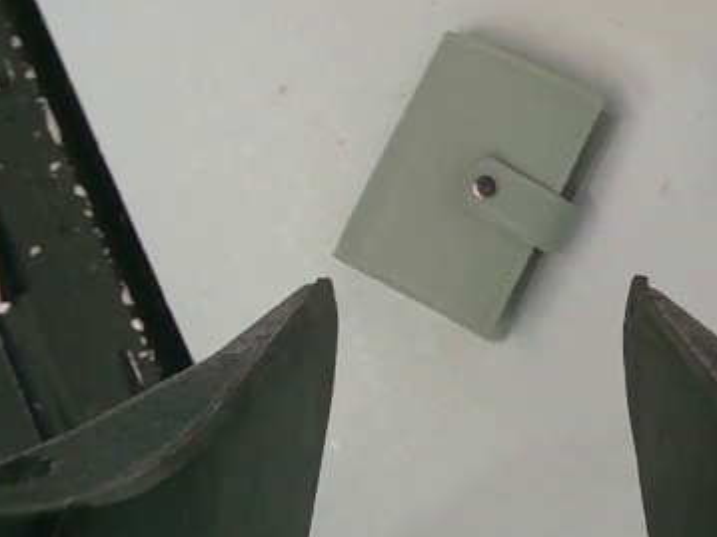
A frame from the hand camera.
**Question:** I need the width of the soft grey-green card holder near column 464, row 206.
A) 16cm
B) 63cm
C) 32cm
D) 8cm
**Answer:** D

